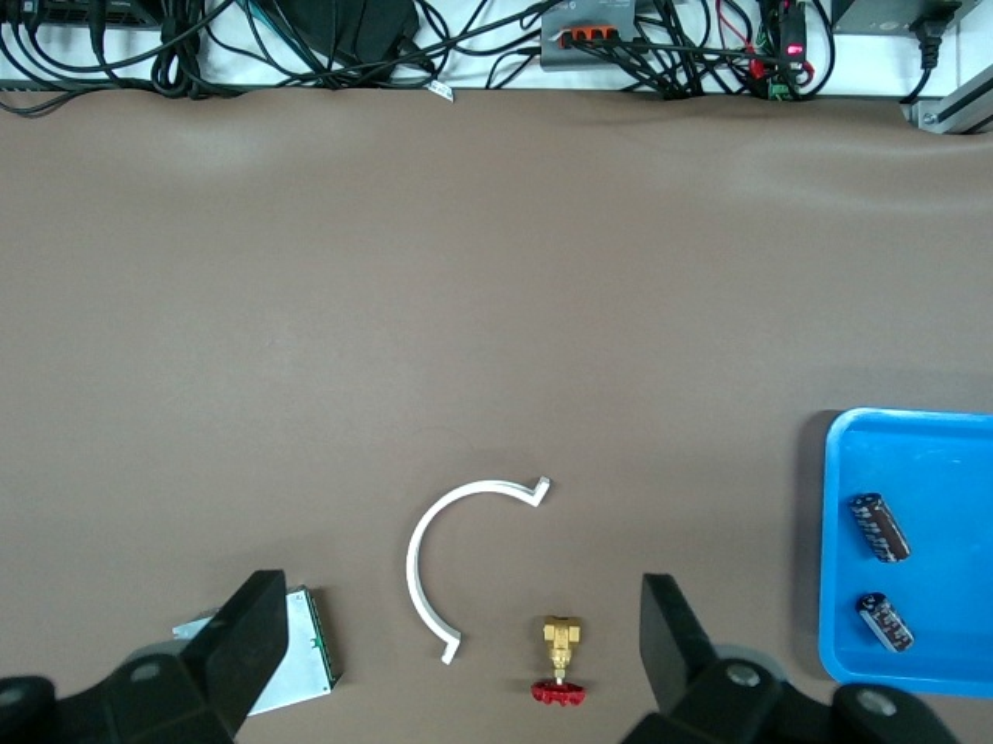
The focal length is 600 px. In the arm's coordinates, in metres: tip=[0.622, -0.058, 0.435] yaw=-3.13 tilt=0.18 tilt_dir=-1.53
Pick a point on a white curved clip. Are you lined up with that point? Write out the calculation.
White curved clip: at (484, 487)
Going straight down, the gripper lands at: (495, 485)
Offset right in the picture ~ -0.010 m
Offset up in the picture ~ -0.002 m
Picture right, in the arm's axes = (cos(yaw), sin(yaw)) = (cos(-3.13), sin(-3.13)) = (-1.000, -0.012)
Picture up, in the arm's axes = (-sin(yaw), cos(yaw)) = (0.012, -1.000)
Move = offset right * picture right + offset up * picture up = -0.010 * (-1.000, -0.012) + (-0.002) * (0.012, -1.000) = (0.010, 0.002) m
Goal = tip + move = (0.622, -0.058) + (0.010, 0.002) = (0.632, -0.056) m
Distance to move = sqrt(0.010**2 + 0.002**2) = 0.010 m
Lined up (within 0.02 m)? 0.010 < 0.02, so yes
